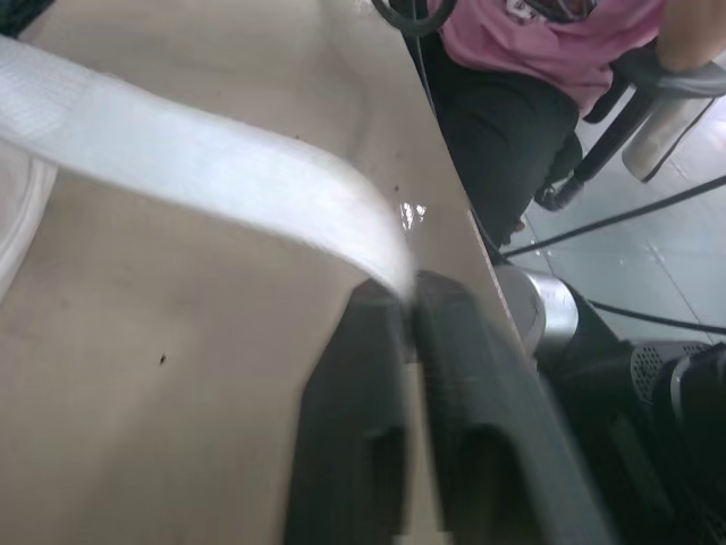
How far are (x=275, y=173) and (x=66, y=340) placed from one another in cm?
6.1

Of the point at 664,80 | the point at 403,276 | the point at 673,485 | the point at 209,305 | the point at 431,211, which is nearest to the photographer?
the point at 403,276

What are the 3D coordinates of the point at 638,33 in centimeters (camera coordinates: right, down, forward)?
(48.0, -40.8, 78.9)

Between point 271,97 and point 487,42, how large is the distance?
2.519 feet

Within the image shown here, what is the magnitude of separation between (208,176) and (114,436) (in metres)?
0.06

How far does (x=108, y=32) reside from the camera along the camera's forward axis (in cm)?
16.7

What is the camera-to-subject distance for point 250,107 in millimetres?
165

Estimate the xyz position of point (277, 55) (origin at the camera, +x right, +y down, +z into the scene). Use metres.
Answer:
(-0.038, -0.090, 0.192)

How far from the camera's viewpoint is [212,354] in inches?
4.10

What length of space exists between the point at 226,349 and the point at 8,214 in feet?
0.21

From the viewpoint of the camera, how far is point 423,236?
0.15 m

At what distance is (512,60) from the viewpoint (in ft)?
2.67

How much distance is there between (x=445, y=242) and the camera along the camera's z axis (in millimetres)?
150

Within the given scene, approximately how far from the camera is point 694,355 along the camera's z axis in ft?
0.77

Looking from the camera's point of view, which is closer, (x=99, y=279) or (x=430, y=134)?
(x=99, y=279)

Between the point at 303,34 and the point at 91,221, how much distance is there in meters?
0.14

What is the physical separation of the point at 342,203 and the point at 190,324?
0.163 feet

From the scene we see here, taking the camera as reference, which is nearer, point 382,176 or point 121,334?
point 121,334

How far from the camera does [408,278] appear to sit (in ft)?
0.27

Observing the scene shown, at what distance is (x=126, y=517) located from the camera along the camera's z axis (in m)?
0.08

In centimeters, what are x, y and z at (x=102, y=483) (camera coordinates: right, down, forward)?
(-5.0, 4.1, 8.3)

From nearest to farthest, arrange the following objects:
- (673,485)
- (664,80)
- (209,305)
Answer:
(209,305) → (673,485) → (664,80)

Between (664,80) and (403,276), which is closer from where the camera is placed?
(403,276)
